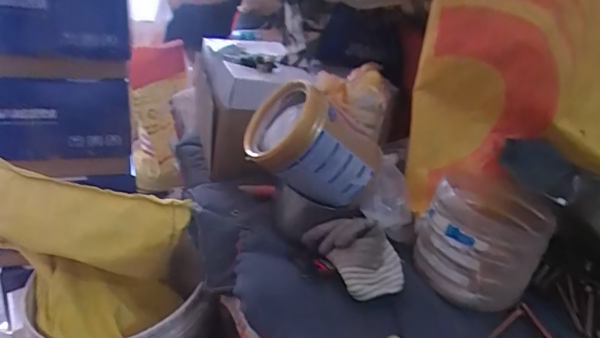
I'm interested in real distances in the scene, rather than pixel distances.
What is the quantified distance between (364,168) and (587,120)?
396mm

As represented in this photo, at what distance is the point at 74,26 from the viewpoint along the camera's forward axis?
0.87 metres

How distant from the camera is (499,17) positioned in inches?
28.39

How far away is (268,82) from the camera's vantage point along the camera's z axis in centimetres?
86.0

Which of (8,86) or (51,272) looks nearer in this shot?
(51,272)

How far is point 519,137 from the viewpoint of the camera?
0.81m

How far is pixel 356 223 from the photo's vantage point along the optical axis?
67.1 centimetres

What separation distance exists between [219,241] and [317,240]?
0.16 meters

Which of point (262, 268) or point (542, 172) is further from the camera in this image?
point (542, 172)

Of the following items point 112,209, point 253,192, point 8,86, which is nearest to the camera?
point 112,209

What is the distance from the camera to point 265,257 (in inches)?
26.54

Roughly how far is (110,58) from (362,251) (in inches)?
23.95

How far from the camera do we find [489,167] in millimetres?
826

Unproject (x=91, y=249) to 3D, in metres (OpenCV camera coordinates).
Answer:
(-0.311, 0.120, 0.703)

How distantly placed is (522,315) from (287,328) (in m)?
0.33

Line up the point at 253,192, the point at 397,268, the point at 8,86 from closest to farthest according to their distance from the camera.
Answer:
the point at 397,268
the point at 253,192
the point at 8,86

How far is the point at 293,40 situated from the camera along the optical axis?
1.04 m

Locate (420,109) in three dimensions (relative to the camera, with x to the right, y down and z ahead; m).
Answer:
(0.207, -0.101, 0.808)

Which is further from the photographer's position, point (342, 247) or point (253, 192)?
point (253, 192)

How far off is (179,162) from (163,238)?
346 mm

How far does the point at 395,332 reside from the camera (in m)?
0.60

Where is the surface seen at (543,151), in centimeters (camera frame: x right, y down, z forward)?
(41.3, -2.9, 80.2)

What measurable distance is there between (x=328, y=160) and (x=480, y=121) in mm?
322
